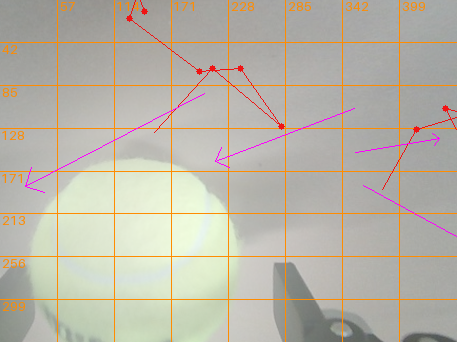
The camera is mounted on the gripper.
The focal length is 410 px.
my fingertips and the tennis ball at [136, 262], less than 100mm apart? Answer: yes
